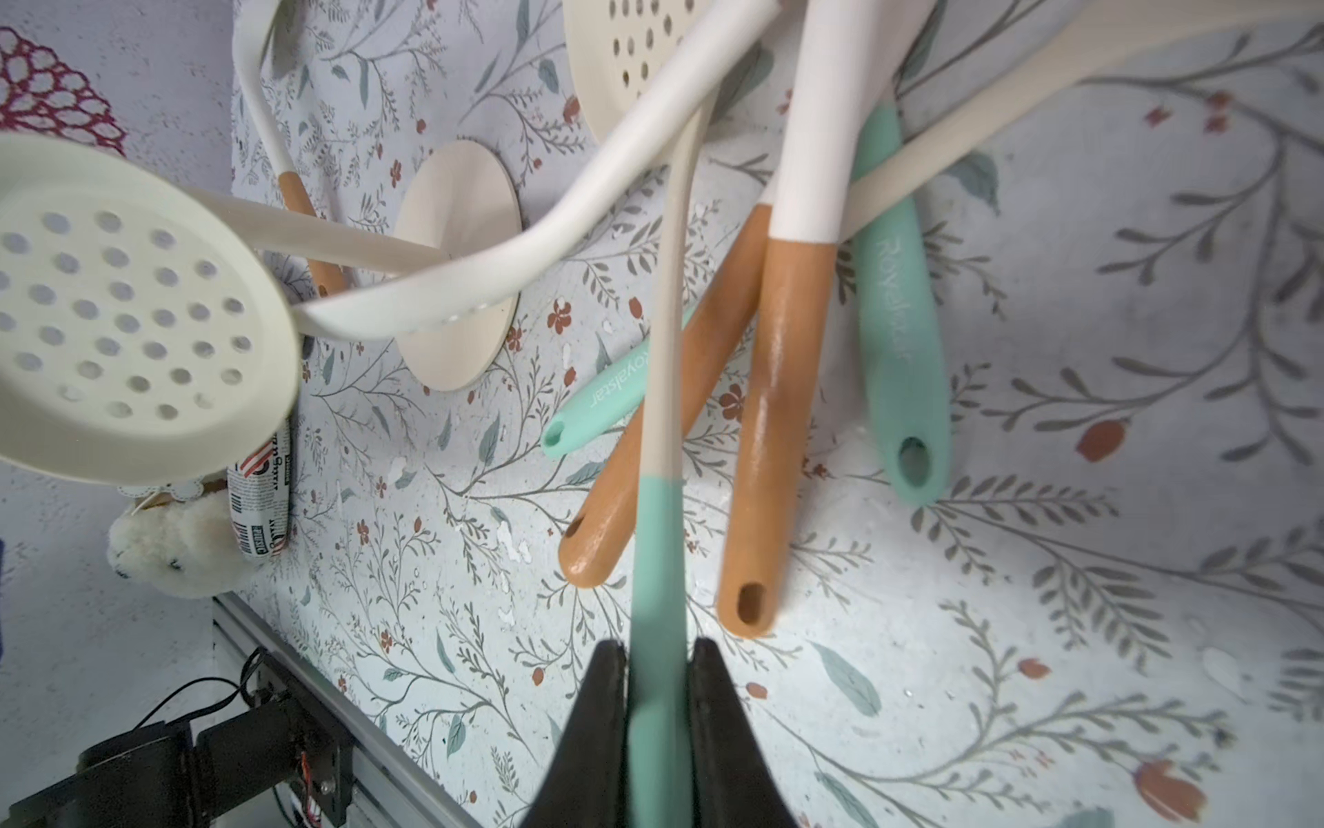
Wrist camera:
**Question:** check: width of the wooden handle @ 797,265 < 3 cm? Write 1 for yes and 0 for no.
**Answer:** 1

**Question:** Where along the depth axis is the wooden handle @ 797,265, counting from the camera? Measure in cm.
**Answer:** 12.9 cm

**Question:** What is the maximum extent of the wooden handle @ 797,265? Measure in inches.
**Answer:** 4.5 in

